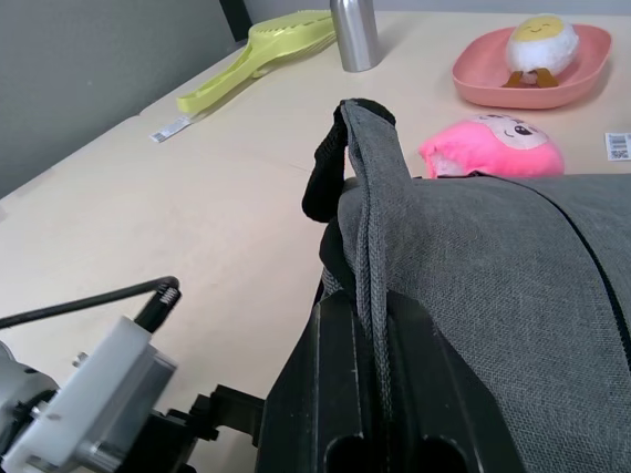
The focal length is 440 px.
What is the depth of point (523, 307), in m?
0.112
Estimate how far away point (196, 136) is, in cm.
57.6
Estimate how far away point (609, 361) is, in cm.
10.4
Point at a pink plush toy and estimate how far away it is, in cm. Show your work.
Location: (490, 144)
Endpoints: (420, 147), (555, 145)
Size in pixels = sqrt((555 - 420)**2 + (147 - 145)**2) = 135 px
Actual size ~ 10.0 cm
Depth = focal length * actual size / size in pixels = 440 * 10.0 / 135 = 32.6 cm
